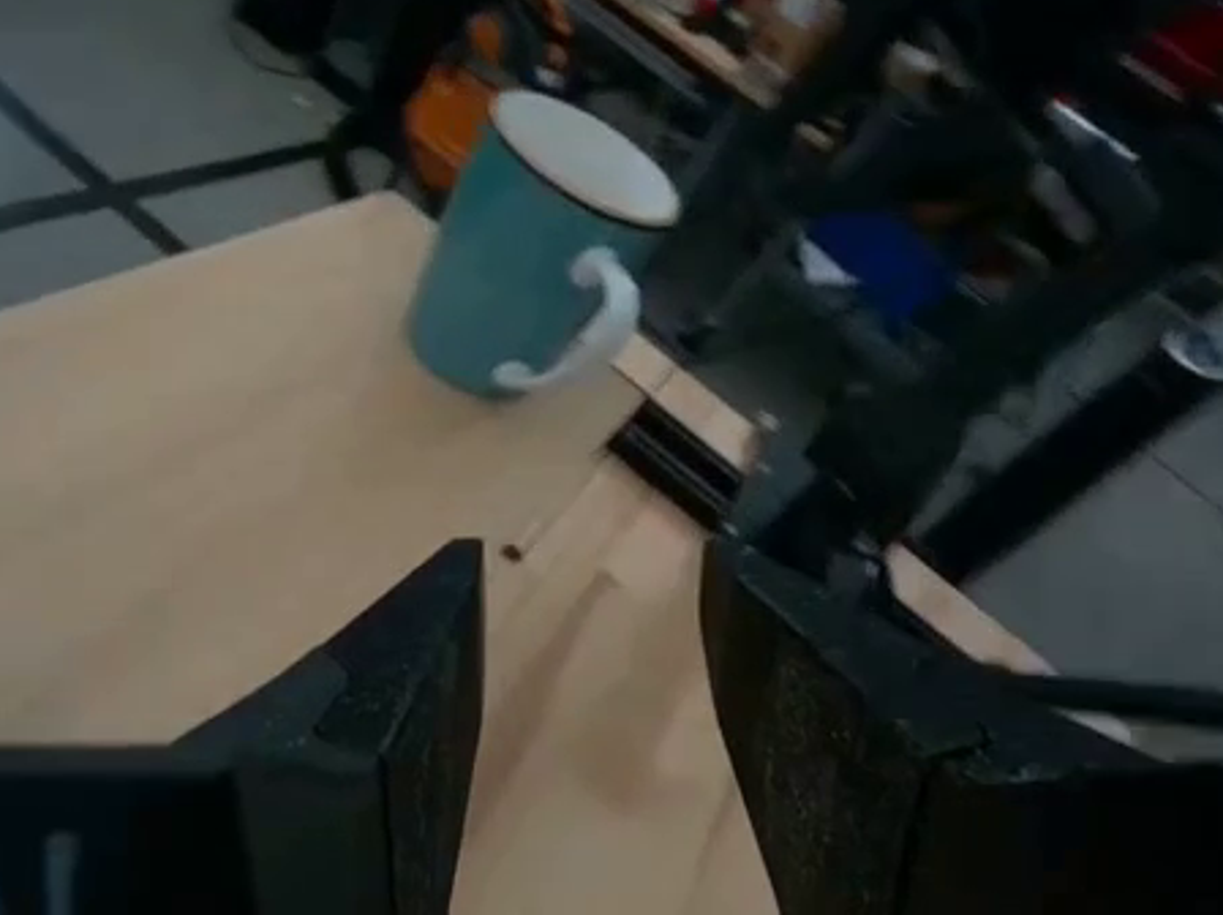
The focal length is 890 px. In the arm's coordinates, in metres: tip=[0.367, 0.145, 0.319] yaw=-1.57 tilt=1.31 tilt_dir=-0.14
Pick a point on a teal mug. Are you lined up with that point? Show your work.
Teal mug: at (521, 246)
Where the gripper would land, going straight down: below the image
Gap right in the image ~ 0.026 m
Gap up in the image ~ 0.270 m
Image right, in the arm's axes = (cos(yaw), sin(yaw)) = (cos(-1.57), sin(-1.57)) = (0.001, -1.000)
Image up, in the arm's axes = (-sin(yaw), cos(yaw)) = (1.000, 0.001)
Move = gap right * image right + gap up * image up = 0.026 * (0.001, -1.000) + 0.270 * (1.000, 0.001) = (0.270, -0.026) m
Goal = tip + move = (0.367, 0.145) + (0.270, -0.026) = (0.637, 0.119) m
Distance to move = sqrt(0.270**2 + (-0.026)**2) = 0.271 m
Lined up (within 0.02 m)? 0.271 >= 0.02, so no
